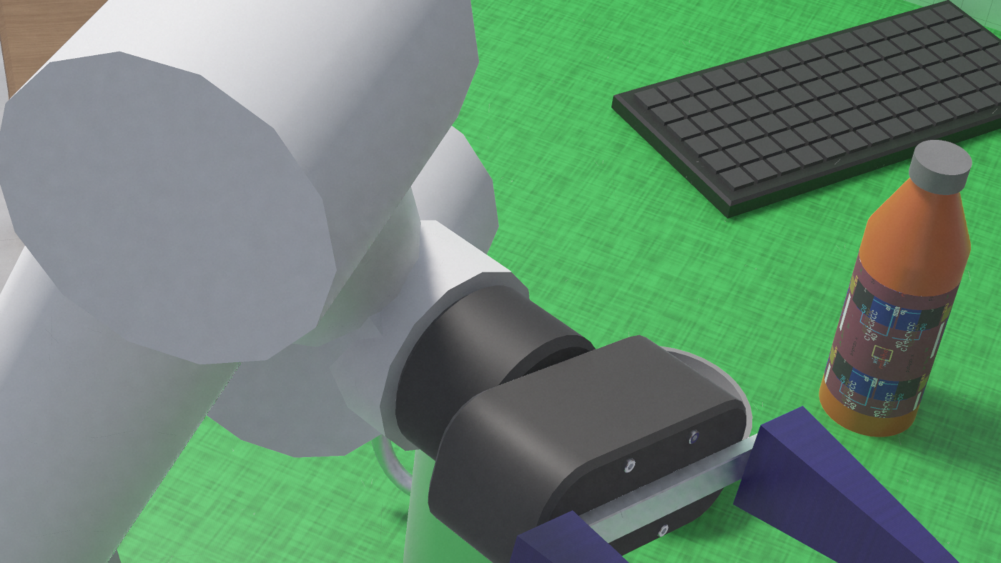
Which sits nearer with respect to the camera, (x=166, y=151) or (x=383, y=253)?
(x=166, y=151)

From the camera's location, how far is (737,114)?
4.373 ft

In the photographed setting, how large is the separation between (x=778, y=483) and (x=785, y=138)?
0.646 metres

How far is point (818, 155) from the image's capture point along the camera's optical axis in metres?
1.307

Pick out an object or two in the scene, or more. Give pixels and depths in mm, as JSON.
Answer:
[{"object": "keyboard", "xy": [823, 106], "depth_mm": 1351}]

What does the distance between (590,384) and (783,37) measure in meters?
0.810

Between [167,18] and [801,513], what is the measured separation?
30.3 centimetres

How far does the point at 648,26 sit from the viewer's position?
4.707 ft

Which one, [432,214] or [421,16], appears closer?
[421,16]

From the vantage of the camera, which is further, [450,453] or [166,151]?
[450,453]

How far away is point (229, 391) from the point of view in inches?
29.15

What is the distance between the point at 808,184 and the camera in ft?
4.253

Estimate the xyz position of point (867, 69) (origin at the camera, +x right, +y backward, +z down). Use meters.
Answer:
(0.253, -1.395, -0.146)

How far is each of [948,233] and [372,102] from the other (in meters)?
0.589

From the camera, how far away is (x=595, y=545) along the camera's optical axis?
2.032 ft

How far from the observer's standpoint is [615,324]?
46.65 inches

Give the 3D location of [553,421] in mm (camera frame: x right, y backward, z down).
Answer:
(17, -655, 45)

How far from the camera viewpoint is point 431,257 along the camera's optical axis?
0.710 metres
